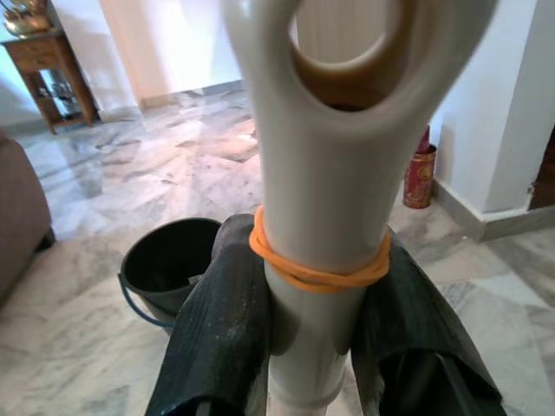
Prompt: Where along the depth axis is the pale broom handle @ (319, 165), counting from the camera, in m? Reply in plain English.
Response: The pale broom handle @ (319, 165) sits 0.058 m from the camera.

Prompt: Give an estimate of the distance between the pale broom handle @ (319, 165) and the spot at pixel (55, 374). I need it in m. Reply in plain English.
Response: The distance from the pale broom handle @ (319, 165) to the spot at pixel (55, 374) is 1.164 m.

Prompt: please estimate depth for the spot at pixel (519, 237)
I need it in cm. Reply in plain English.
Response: In camera coordinates, the spot at pixel (519, 237) has a depth of 110.2 cm.

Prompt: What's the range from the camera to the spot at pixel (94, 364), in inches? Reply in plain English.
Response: The range from the camera to the spot at pixel (94, 364) is 37.4 in.

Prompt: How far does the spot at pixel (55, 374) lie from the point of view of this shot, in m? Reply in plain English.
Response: The distance from the camera to the spot at pixel (55, 374) is 0.942 m.

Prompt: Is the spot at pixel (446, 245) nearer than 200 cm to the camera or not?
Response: yes

